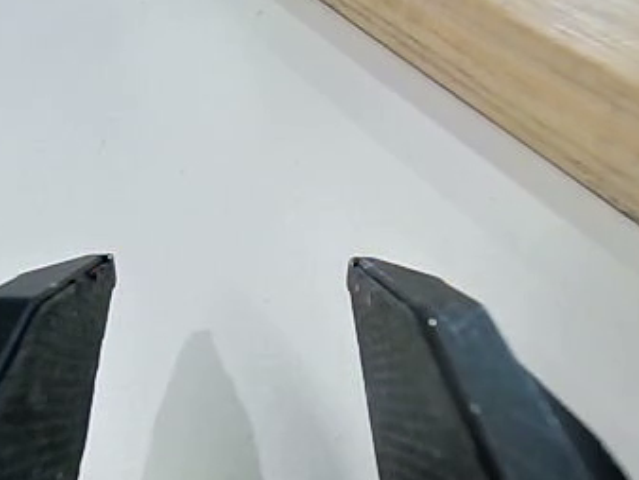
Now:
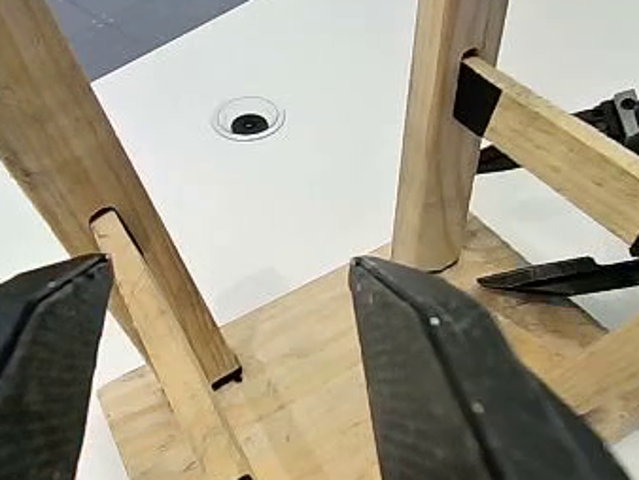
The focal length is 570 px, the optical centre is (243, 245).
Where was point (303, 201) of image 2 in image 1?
out of view
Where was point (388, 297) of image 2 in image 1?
on the gripper
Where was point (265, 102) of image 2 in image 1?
out of view
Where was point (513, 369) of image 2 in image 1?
on the gripper
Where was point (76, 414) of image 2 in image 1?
on the gripper
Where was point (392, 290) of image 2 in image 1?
on the gripper
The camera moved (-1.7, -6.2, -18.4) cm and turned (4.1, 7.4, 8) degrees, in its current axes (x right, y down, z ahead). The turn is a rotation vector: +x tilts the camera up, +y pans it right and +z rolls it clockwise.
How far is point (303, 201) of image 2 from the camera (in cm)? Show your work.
In image 1: out of view, so can't triangulate
Depth by eye ≈ 40.0 cm
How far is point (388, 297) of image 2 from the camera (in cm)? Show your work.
In image 1: it moves with the camera, so can't triangulate
Depth by eye ≈ 8.1 cm
